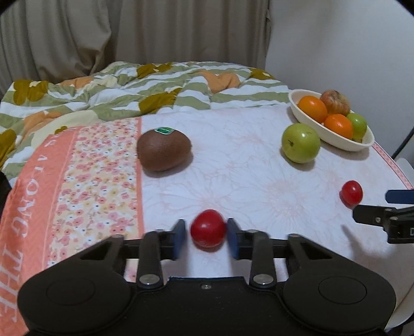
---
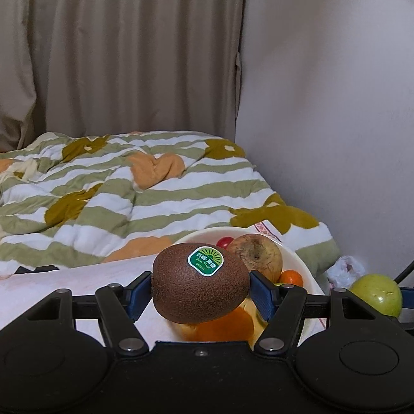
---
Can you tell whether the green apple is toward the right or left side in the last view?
right
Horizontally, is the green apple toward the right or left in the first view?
right
